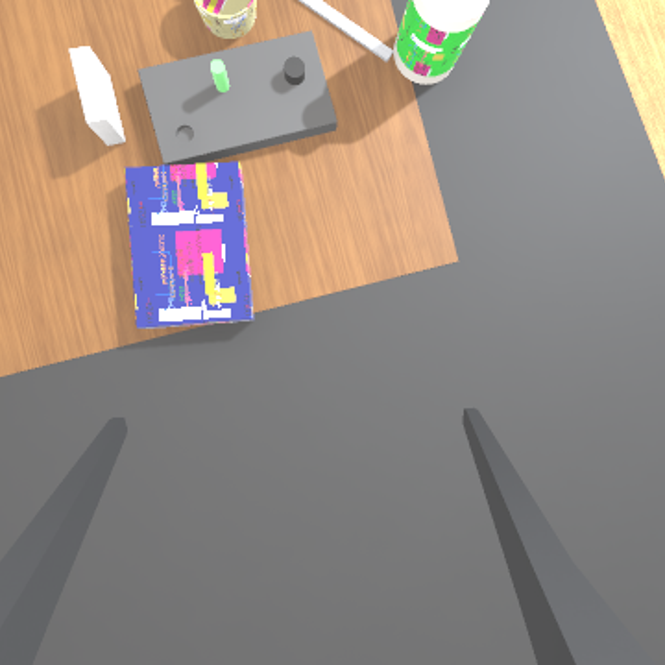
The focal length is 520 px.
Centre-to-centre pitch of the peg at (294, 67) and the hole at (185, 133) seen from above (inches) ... 4
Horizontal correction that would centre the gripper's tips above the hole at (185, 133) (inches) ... 9
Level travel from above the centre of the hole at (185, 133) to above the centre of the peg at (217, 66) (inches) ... 2
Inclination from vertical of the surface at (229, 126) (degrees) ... 90
